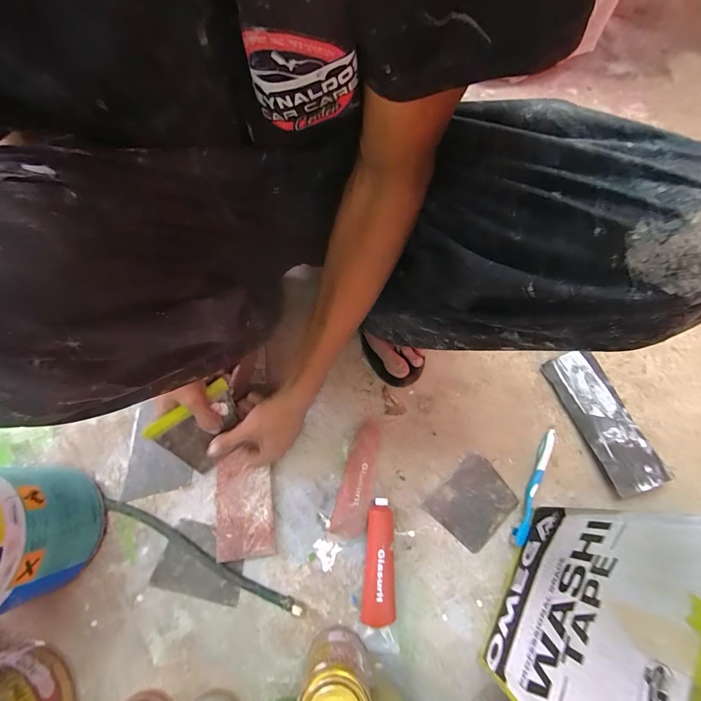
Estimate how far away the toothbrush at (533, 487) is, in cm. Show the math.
Edges: (551, 428), (516, 546)
Physical size across the view ≈ 18.6 cm
Apparent size = √((551 - 516)² + (546 - 428)²) = 123 px
Focal length ≈ 350 px
Depth = focal length · physical size / apparent size = 350 · 18.6 / 123 = 52.9 cm
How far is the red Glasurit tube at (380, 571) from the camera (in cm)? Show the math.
Edges: (378, 498), (377, 628)
Physical size across the view ≈ 17.8 cm
Apparent size = √((378 - 377)² + (628 - 498)²) = 130 px
Depth = focal length · physical size / apparent size = 350 · 17.8 / 130 = 47.9 cm
